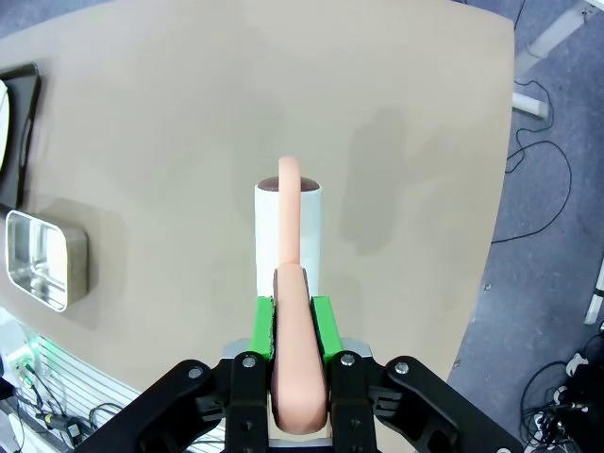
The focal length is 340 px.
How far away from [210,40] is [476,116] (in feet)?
1.048

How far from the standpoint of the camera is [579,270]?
1.019 metres

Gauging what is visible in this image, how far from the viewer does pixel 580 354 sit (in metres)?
1.033

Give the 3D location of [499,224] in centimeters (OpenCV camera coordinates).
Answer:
(69.5, -2.8, 108.2)

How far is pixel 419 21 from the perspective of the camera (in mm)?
313

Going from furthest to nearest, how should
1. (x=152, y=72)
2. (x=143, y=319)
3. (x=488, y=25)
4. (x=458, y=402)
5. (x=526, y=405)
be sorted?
1. (x=526, y=405)
2. (x=143, y=319)
3. (x=152, y=72)
4. (x=488, y=25)
5. (x=458, y=402)

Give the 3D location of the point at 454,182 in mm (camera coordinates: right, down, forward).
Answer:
(156, -51, 330)

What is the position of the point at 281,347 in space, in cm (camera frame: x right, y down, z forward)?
(-0.8, 4.1, 11.6)

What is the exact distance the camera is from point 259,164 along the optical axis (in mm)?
371

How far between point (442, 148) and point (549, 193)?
1032 mm

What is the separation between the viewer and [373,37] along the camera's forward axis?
327 millimetres

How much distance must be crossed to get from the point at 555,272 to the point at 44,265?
1.515 m

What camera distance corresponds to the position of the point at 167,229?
0.404 m

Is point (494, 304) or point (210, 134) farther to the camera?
point (494, 304)

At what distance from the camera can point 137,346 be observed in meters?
0.438

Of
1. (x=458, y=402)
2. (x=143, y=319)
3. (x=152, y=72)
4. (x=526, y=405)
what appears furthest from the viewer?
(x=526, y=405)

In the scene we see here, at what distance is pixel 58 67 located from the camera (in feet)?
1.386

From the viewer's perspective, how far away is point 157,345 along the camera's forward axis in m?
0.429

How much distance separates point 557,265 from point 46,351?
169.3 cm

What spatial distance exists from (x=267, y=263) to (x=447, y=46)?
0.303m

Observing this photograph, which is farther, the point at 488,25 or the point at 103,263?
the point at 103,263

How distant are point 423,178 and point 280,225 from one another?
0.215 m
